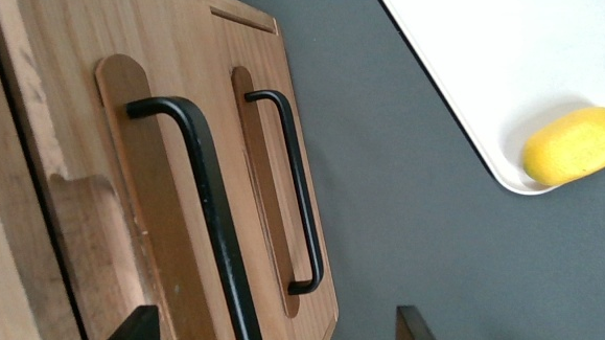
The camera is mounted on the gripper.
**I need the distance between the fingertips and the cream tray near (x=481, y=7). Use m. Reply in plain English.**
The gap from the gripper tips to the cream tray is around 0.339 metres.

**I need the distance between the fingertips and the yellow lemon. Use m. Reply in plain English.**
The gap from the gripper tips to the yellow lemon is around 0.300 metres.

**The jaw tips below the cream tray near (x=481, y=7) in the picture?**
Yes.

